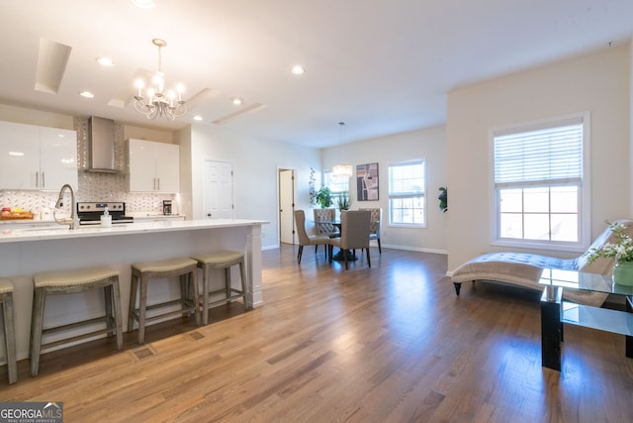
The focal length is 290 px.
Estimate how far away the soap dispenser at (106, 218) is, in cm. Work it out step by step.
Endpoints: (106, 206), (106, 227)
Physical span ≈ 18.4 cm
Span in pixels = 227 - 206 = 21 px
Depth = focal length × physical span / span in pixels = 290 × 18.4 / 21 = 254.1 cm
